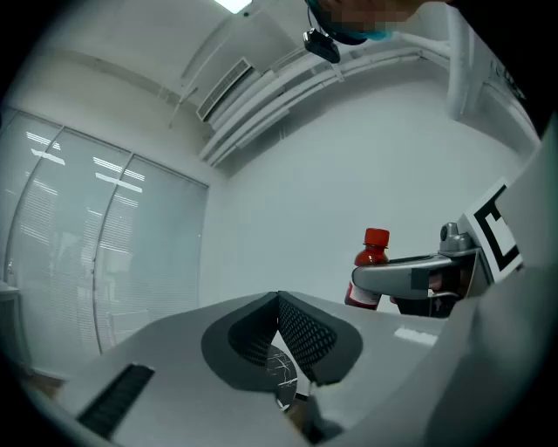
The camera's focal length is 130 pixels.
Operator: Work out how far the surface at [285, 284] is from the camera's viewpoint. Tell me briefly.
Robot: Close to 1.00 metres.
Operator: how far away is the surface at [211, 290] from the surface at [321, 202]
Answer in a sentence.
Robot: I get 1.57 metres.
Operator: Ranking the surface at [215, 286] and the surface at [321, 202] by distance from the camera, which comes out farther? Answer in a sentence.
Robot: I'd go with the surface at [215, 286].
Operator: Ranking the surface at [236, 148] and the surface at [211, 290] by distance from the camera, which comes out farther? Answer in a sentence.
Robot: That would be the surface at [236, 148].
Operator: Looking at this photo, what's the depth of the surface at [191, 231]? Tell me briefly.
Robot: Around 1.43 metres.
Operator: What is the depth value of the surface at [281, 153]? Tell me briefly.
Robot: Approximately 1.43 metres.
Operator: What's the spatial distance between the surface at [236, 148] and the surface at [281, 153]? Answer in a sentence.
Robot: It comes to 1.28 metres.
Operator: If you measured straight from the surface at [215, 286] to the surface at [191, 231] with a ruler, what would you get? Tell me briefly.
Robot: Somewhere around 0.75 metres.
